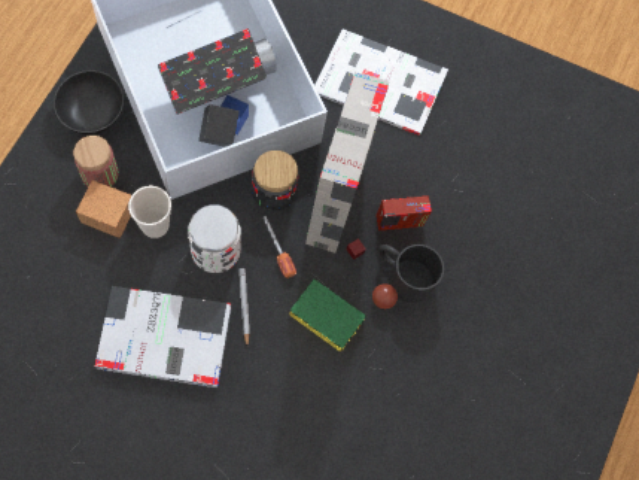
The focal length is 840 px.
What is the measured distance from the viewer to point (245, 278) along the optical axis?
57.74 inches

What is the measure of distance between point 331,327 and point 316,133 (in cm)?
35.5

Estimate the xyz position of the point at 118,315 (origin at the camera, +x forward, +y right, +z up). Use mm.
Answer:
(1408, -343, -128)

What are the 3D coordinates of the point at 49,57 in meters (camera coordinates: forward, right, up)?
(2.418, -0.795, 0.540)

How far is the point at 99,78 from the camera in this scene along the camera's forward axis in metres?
1.550

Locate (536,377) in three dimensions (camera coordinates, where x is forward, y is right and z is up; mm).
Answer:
(1462, 363, -232)

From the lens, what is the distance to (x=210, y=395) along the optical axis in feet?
4.590

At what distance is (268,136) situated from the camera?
1.452 meters

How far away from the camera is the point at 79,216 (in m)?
1.451

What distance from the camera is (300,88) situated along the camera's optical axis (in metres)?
1.557

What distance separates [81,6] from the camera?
248.6cm

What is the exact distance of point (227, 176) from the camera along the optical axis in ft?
5.017

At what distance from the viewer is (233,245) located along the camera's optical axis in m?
1.388

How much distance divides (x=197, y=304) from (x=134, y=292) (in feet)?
0.362
